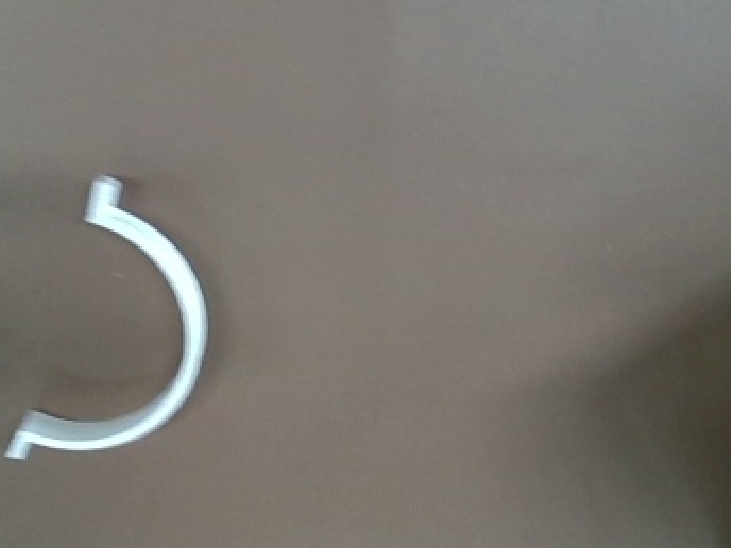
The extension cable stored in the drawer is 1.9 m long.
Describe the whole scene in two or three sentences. A white, C-shaped piece with a small tab at each end lies on a plain brownish-grey surface, toward the left of the view. The rest of the surface is empty, with a dark shadow at the lower right. The picture is slightly blurry.
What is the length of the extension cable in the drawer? 1.9 m
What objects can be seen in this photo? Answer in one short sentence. Only a white curved piece with tabbed ends is in view, on a plain brownish surface.
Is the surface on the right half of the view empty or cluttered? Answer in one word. Empty
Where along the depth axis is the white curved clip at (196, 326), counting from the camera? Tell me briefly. The range from the camera to the white curved clip at (196, 326) is 20.1 in.
